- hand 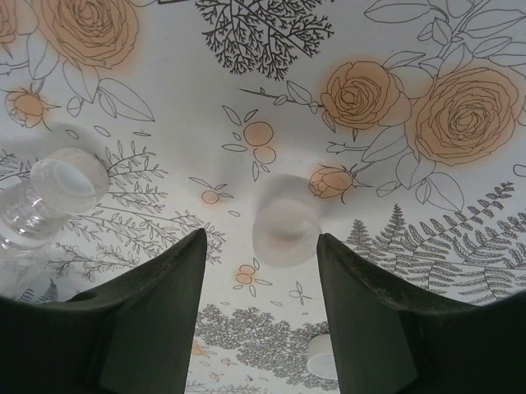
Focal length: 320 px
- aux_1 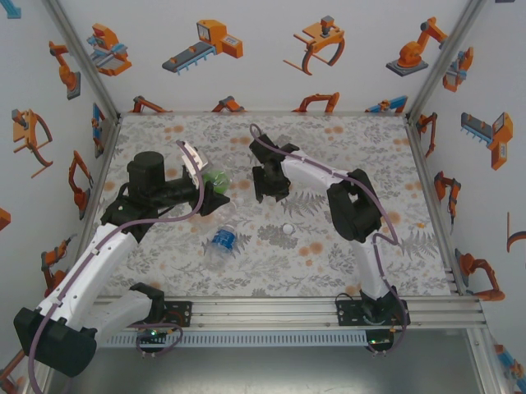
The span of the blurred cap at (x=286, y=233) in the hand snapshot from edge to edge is 35 mm.
